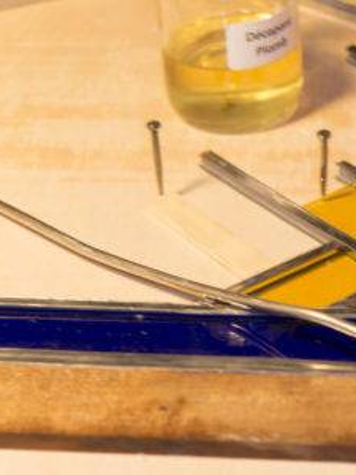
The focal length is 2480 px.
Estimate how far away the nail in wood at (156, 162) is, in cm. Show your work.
Opposite edges: (153, 119), (157, 194)
Physical span ≈ 2.9 cm
Span in pixels = sqrt((157 - 153)^2 + (194 - 119)^2) = 75 px
Depth = focal length * physical span / span in pixels = 2480 * 2.9 / 75 = 95.9 cm
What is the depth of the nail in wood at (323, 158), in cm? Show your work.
Opposite edges: (323, 129), (323, 196)
Physical span ≈ 2.6 cm
Span in pixels = 196 - 129 = 67 px
Depth = focal length * physical span / span in pixels = 2480 * 2.6 / 67 = 96.2 cm
